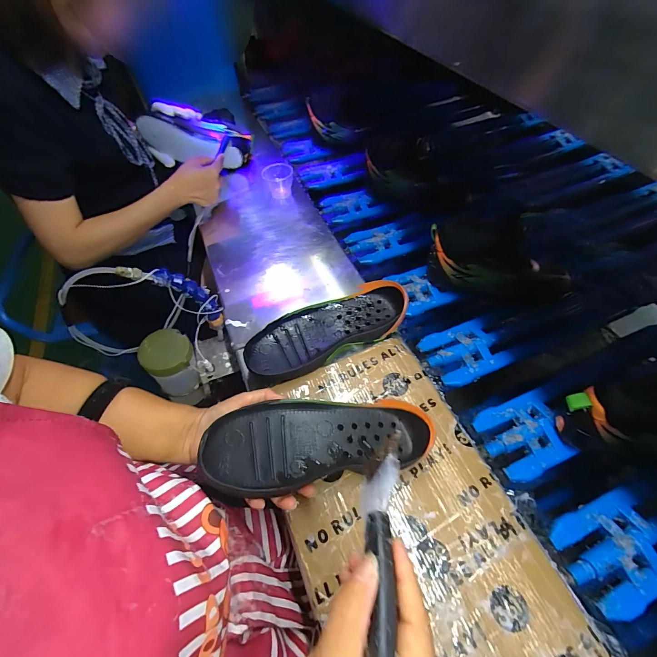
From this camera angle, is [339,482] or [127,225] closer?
[339,482]

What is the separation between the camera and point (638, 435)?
375 millimetres

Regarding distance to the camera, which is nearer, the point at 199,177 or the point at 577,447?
the point at 577,447

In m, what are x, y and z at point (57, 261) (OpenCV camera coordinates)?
(-0.478, -0.118, 0.593)

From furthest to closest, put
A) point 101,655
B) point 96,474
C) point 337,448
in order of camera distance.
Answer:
point 337,448, point 96,474, point 101,655

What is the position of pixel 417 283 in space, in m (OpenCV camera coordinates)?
(0.159, -0.080, 0.601)

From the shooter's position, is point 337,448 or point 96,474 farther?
point 337,448

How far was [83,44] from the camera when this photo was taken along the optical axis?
525 millimetres

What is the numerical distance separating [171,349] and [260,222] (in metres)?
0.327

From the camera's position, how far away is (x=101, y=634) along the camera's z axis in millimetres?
159

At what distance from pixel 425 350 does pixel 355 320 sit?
0.423 feet

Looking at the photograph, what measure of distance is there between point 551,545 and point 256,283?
537mm

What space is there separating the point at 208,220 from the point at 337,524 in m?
0.614

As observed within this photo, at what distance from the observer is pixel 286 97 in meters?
1.000

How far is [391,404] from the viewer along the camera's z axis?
39.9 centimetres

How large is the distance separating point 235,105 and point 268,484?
1.058 m

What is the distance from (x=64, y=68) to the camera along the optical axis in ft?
1.741

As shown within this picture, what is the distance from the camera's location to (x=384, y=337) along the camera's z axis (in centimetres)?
49.5

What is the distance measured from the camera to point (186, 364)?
509mm

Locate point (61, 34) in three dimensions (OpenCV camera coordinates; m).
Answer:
(-0.387, -0.426, 0.488)

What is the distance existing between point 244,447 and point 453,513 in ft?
0.774

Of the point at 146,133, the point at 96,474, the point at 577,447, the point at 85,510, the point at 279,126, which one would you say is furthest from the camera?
the point at 279,126

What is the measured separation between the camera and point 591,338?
53.3 cm
